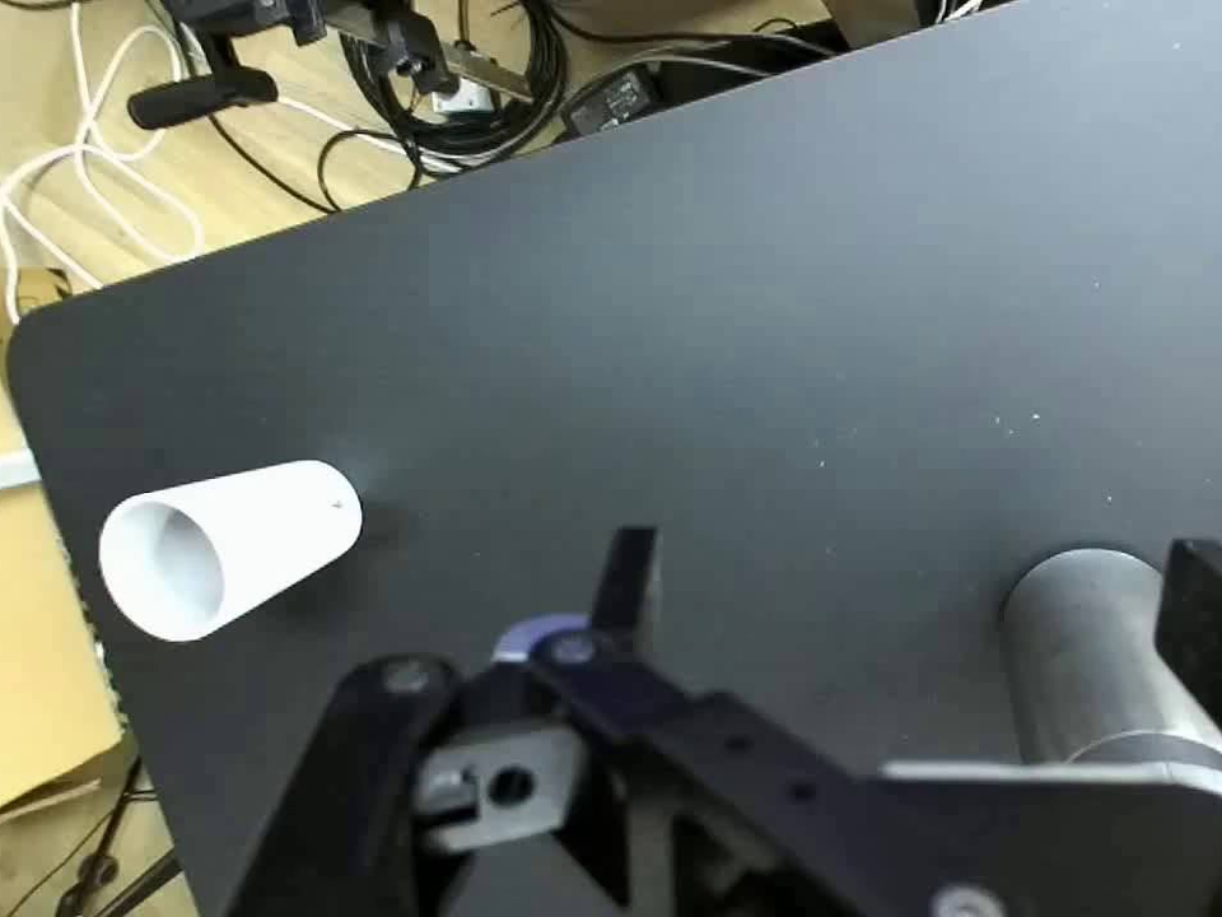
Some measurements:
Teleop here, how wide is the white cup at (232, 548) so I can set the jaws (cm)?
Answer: The white cup at (232, 548): about 8.1 cm.
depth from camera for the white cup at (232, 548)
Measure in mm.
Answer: Maybe 517 mm.
